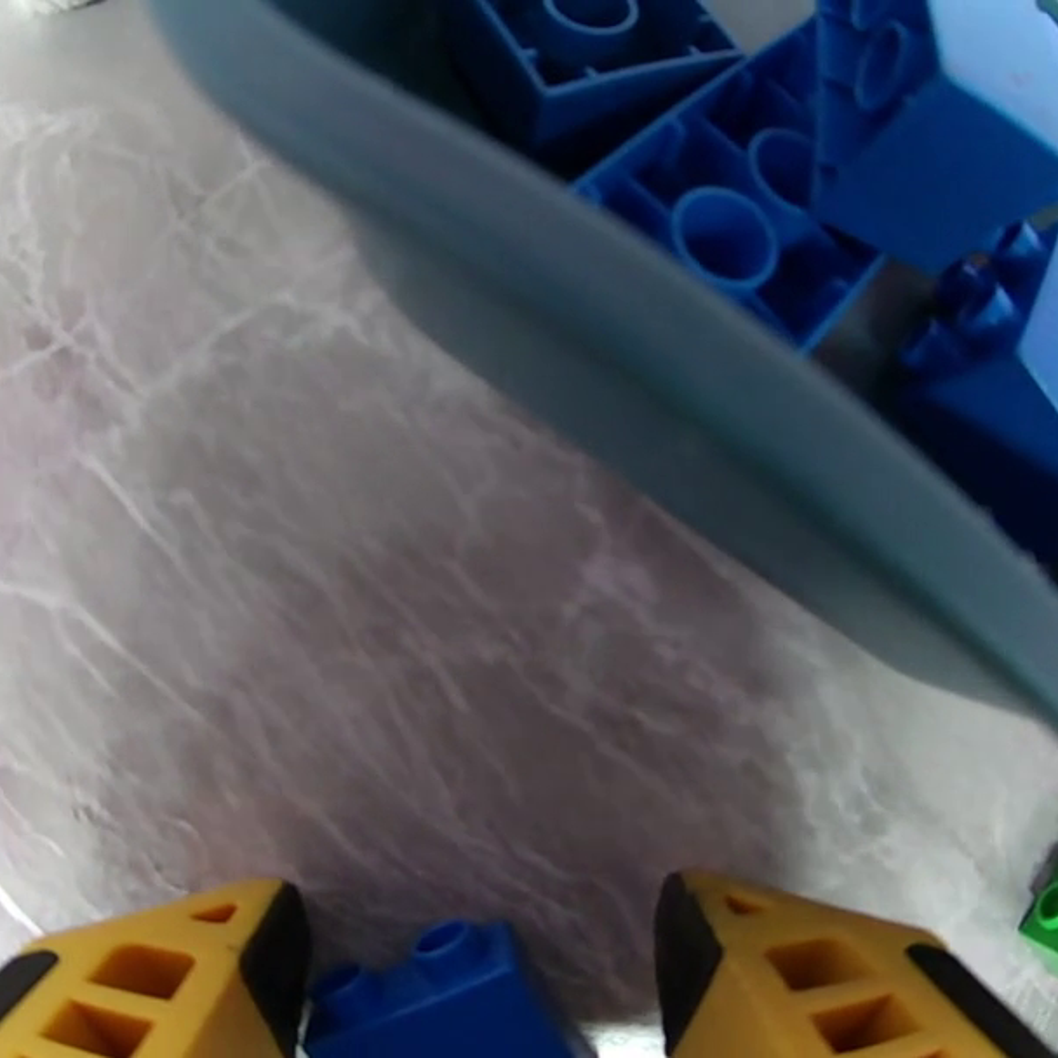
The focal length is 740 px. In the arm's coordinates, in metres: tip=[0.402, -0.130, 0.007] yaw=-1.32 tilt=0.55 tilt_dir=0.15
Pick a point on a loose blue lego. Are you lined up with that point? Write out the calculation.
Loose blue lego: pixel (444, 1003)
Where the gripper would land: (501, 905)
Offset right in the image ≈ -0.008 m
Offset up in the image ≈ -0.008 m
Image right, in the arm's axes = (cos(yaw), sin(yaw)) = (cos(-1.32), sin(-1.32)) = (0.248, -0.969)
Image up, in the arm's axes = (-sin(yaw), cos(yaw)) = (0.969, 0.248)
Move = offset right × image right + offset up × image up = -0.008 × (0.248, -0.969) + (-0.008) × (0.969, 0.248) = (-0.010, 0.006) m
Target = tip + move = (0.402, -0.130) + (-0.010, 0.006) = (0.392, -0.124) m
Distance to move = √((-0.010)² + 0.006²) = 0.012 m
Lined up (within 0.02 m)? 0.012 < 0.02, so yes
